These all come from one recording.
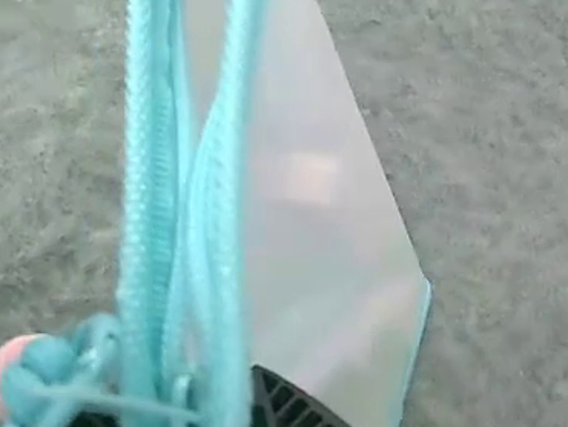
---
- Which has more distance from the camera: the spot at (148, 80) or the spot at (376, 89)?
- The spot at (376, 89).
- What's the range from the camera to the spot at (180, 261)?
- Approx. 104mm.
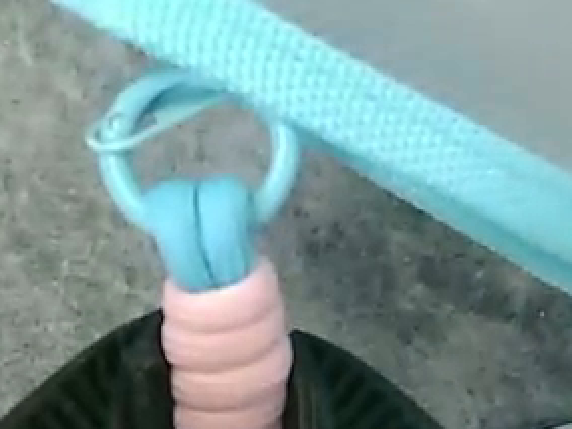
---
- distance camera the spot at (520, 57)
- Approx. 153mm.
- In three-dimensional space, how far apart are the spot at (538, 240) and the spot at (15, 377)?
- Approx. 102mm.
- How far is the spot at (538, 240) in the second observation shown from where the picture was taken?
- Approx. 108mm.
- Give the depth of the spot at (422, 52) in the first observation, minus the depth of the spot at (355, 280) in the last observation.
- 198mm.
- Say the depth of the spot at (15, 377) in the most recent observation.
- Approx. 166mm.
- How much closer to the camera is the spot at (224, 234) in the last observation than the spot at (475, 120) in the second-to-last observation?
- 249mm.
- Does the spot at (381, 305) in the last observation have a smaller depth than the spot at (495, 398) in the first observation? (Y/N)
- Y.
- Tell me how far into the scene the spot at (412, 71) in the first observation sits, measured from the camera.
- Approx. 354mm.
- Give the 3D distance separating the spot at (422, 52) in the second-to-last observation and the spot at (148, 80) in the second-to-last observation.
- Approx. 276mm.
